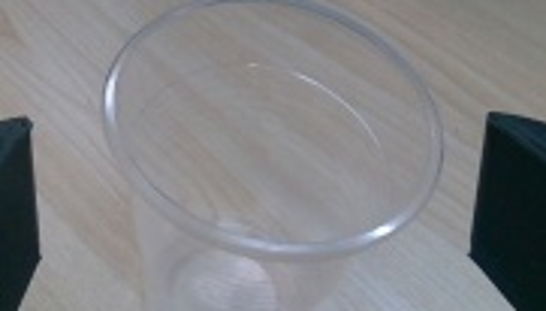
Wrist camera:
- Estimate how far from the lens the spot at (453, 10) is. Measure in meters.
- 0.319m.
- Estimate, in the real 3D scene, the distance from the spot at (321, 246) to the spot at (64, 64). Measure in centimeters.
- 16.8cm.
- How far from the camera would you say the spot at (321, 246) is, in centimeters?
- 12.6cm.
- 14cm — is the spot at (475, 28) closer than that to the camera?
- No.
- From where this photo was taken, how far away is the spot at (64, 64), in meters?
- 0.256m.
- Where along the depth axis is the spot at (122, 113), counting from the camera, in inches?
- 5.5in.
